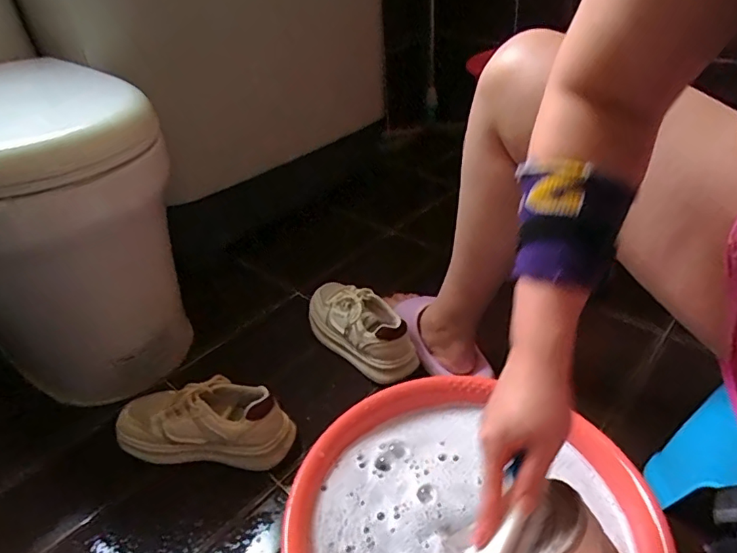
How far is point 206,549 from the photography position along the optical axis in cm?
60.7

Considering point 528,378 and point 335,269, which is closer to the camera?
point 528,378

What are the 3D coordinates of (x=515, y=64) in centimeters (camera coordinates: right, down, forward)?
(16.3, -23.5, 55.0)

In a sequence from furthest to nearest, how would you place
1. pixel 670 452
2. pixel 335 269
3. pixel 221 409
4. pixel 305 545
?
pixel 335 269
pixel 221 409
pixel 670 452
pixel 305 545

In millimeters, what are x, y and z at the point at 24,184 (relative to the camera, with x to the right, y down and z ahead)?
(-365, -97, 526)

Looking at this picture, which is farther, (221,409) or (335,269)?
(335,269)

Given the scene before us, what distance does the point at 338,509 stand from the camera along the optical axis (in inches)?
21.07

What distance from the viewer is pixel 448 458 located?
0.581 meters

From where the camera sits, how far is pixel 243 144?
1.046 m

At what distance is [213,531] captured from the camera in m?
0.626

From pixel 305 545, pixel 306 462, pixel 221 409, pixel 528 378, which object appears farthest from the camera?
pixel 221 409

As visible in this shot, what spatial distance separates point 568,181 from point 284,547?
421 mm

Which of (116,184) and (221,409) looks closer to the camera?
(116,184)

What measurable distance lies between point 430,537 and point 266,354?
1.623 feet

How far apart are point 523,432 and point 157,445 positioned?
20.86 inches

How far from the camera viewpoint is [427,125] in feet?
4.913

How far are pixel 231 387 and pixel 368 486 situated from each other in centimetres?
24.8

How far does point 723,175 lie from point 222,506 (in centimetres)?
67.4

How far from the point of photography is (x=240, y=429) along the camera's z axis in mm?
659

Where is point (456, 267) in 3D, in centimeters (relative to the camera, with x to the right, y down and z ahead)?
(12.6, -1.3, 70.7)

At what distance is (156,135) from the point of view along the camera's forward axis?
631 millimetres

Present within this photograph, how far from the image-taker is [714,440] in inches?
21.46

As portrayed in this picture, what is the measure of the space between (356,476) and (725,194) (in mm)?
461
